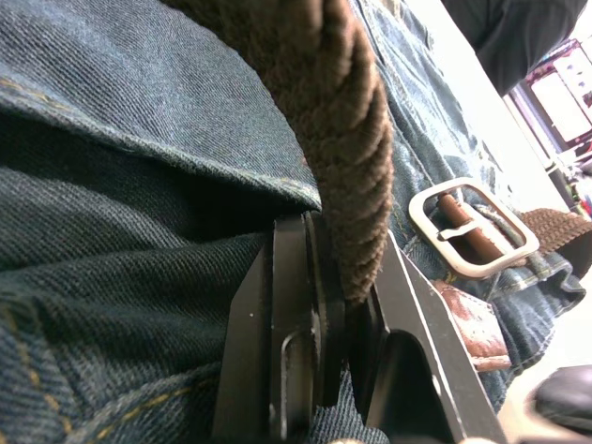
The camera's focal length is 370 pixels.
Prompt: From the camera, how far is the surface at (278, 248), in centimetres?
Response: 7.3

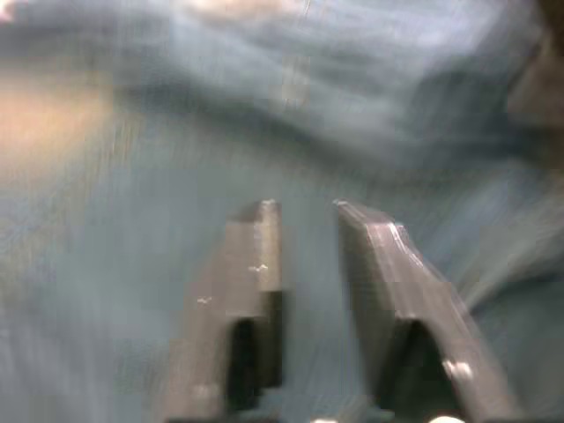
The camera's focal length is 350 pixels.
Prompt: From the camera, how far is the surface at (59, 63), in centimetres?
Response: 23.3

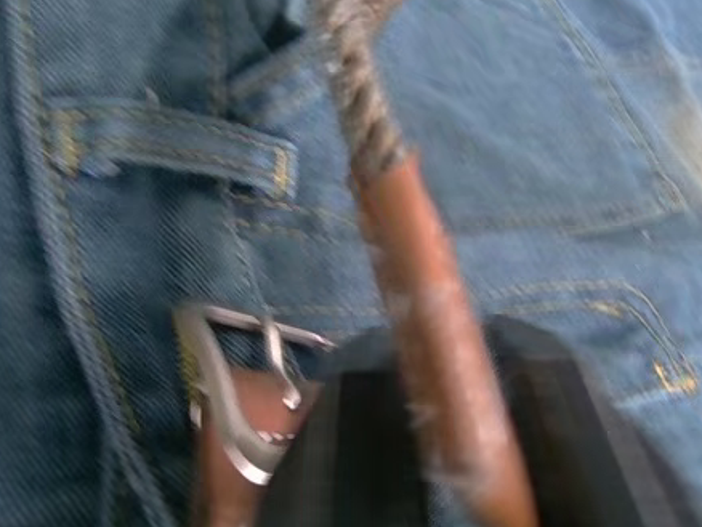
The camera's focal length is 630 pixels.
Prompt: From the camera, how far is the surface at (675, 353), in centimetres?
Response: 19.3

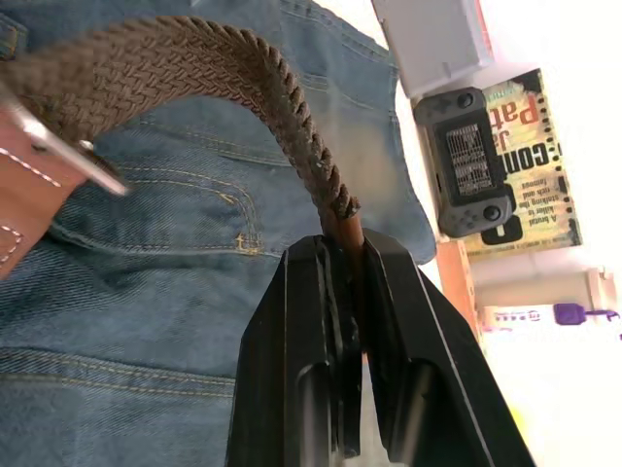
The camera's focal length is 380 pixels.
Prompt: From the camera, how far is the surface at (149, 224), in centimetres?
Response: 18.5

